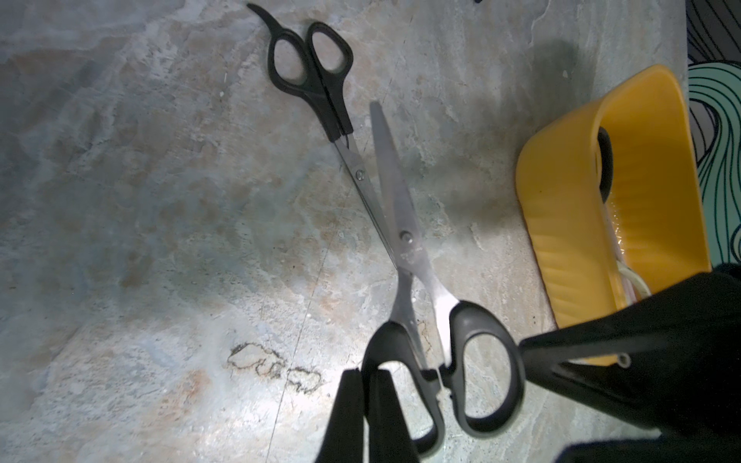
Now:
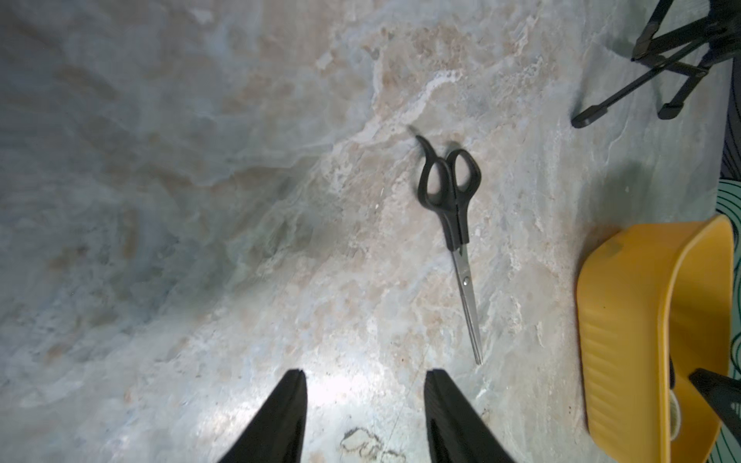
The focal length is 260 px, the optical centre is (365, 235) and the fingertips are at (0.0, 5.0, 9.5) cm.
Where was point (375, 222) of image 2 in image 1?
[223, 112]
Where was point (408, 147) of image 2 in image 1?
[251, 27]
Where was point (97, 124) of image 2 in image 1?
out of view
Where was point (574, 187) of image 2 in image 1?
[492, 72]
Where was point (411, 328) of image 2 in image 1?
[299, 231]
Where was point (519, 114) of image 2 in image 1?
out of view
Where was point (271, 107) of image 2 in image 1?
out of view
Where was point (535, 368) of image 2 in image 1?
[478, 274]
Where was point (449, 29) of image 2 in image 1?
out of view
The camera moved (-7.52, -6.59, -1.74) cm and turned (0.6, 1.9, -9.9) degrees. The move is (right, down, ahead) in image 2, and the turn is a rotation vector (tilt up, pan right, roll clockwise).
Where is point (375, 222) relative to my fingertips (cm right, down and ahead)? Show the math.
In image 1: (223, 112)
Lens distortion: small
Without the rotation = (223, 112) rotated by (-0.6, -1.9, 9.9) degrees = (236, 90)
Parallax in x = 236 − 375 = -139 px
Pixels from centre = 236 − 365 = -129 px
Depth = (focal length × move right − pixels from centre × move ahead) ÷ parallax = (260 × (-7.52) − (-129) × (-1.74)) ÷ (-139) = (-1955.2 − 224.46) ÷ (-139) = -2179.66 ÷ (-139) = 15.7 cm
Right of the camera = (x − centre x) × depth ÷ focal length = (375 − 365) × 15.7 ÷ 260 = 0.6 cm
Down from the camera = (y − centre y) × depth ÷ focal length = (222 − 235) × 15.7 ÷ 260 = -0.8 cm
From the fingertips = (right, down, depth) − fingertips = (0.6, -0.8, 15.7) − (0.0, 5.0, 9.5) = (0.6, -5.8, 6.2) cm
Between the fingers? no
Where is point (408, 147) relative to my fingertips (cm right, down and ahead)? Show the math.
In image 1: (251, 27)
Lens distortion: small
Without the rotation = (251, 27) rotated by (-0.6, -1.9, 9.9) degrees = (279, 12)
Parallax in y = 12 − 147 = -135 px
Pixels from centre = 12 − 235 = -223 px
Depth = (focal length × move down − pixels from centre × move ahead) ÷ parallax = (260 × (-6.59) − (-223) × (-1.74)) ÷ (-135) = (-1713.4 − 388.02) ÷ (-135) = -2101.42 ÷ (-135) = 15.6 cm
Right of the camera ≈ 2.6 cm
Down from the camera ≈ -5.0 cm
From the fingertips = (right, down, depth) − fingertips = (2.6, -5.0, 15.6) − (0.0, 5.0, 9.5) = (2.6, -10.0, 6.1) cm
Between the fingers? no
